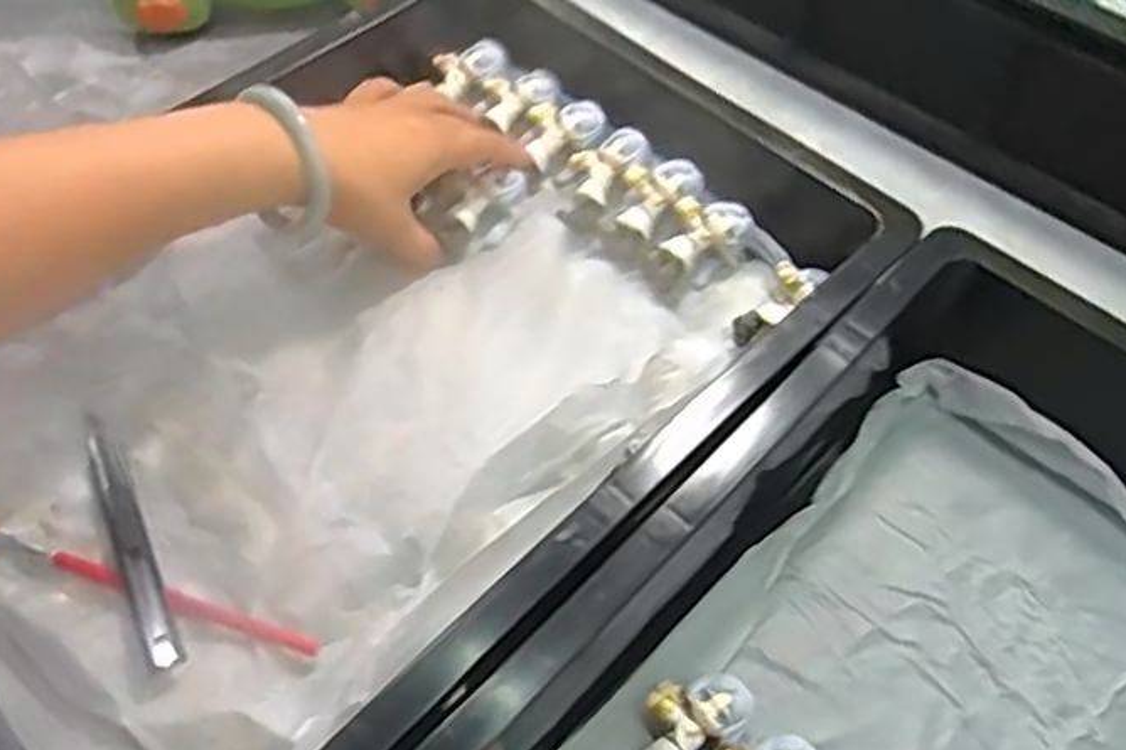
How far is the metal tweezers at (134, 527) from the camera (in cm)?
42.5
